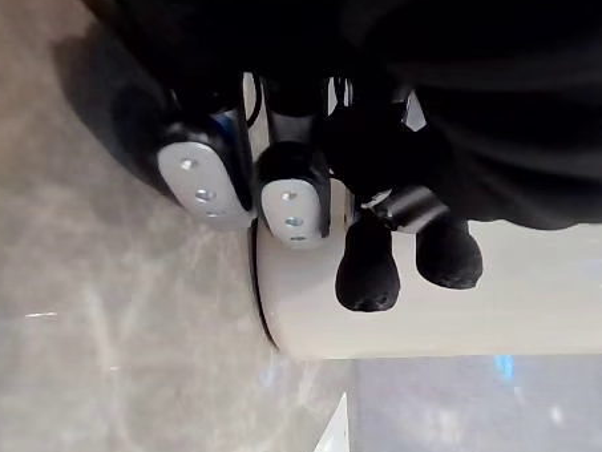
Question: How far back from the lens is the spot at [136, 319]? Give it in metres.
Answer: 0.095 metres

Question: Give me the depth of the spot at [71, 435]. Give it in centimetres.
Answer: 7.7 centimetres

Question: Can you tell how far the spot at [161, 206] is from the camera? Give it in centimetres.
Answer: 10.9 centimetres

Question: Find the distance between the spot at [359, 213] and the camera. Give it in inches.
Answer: 4.7 inches

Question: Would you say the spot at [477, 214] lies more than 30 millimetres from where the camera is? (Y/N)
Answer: Y

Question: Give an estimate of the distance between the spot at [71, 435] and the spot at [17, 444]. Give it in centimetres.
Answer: 1.1 centimetres

